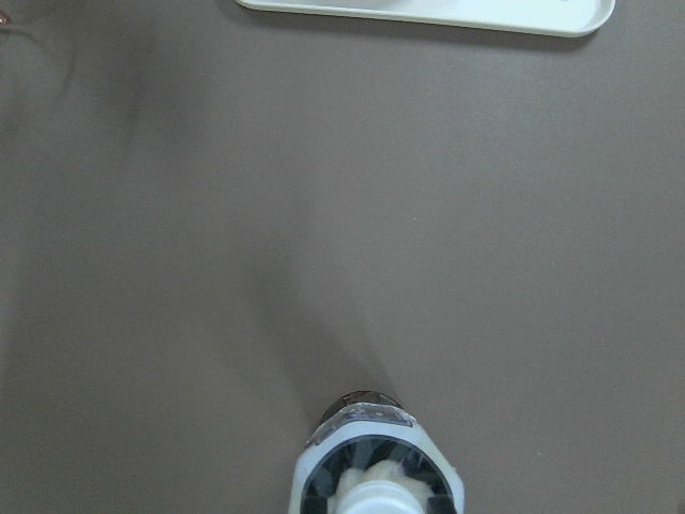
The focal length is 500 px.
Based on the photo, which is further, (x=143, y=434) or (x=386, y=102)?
(x=386, y=102)

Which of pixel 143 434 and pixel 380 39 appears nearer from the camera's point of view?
pixel 143 434

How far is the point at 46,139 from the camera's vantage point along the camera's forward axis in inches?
14.62

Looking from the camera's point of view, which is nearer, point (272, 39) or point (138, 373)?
point (138, 373)

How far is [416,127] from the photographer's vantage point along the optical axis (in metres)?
0.372

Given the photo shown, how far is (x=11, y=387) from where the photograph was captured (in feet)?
1.121

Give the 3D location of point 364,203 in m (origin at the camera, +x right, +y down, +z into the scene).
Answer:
(0.016, -0.041, 0.363)

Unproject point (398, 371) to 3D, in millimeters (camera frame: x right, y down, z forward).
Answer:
(38, 77, 343)

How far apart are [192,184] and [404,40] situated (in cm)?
19.6

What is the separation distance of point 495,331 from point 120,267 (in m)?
0.269

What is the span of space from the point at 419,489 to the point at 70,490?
25.7cm

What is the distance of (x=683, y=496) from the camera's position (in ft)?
1.082

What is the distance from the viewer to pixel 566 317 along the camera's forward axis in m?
0.350

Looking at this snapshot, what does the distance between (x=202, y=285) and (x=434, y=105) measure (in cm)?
21.6

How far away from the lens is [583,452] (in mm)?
335

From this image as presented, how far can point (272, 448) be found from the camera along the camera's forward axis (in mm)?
335

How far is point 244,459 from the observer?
13.16 inches

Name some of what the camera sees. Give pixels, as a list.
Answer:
- tea bottle (368, 471)
